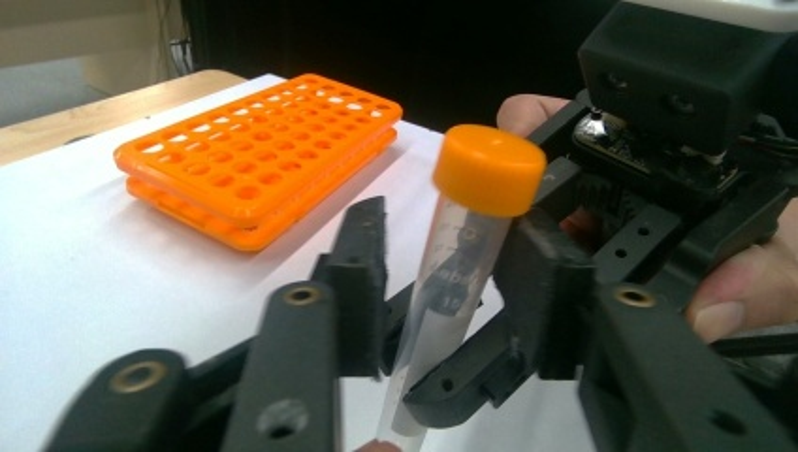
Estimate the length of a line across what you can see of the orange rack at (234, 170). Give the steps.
Actual size ≈ 23.2 cm
Opposite edges: (160, 208), (399, 116)
Size in pixels = √((399 - 160)² + (208 - 116)²) = 256 px
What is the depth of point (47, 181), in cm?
32.1
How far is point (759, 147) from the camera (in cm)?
11.5
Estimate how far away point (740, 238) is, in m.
0.11
